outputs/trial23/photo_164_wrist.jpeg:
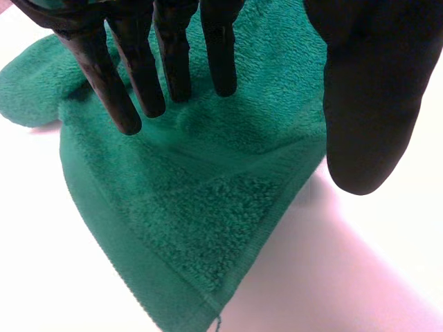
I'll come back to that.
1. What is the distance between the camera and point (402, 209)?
18.0cm
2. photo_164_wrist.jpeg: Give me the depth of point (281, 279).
17.6cm
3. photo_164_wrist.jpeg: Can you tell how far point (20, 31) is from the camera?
47.4cm
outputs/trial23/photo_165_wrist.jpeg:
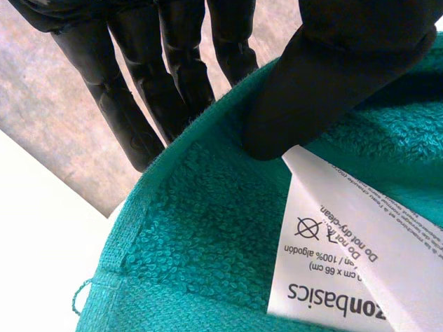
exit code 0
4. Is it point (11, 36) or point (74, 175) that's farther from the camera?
point (74, 175)
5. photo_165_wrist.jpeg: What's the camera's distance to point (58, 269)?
55.8cm
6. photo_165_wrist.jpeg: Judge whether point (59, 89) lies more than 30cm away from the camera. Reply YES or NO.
YES
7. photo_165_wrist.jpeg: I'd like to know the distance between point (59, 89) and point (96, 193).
25.8cm
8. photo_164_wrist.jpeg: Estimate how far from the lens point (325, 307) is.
16.5cm
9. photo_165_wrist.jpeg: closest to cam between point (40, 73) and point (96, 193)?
point (40, 73)
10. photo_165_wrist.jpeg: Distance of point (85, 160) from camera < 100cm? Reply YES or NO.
YES
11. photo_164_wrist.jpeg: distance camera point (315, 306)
16.7cm
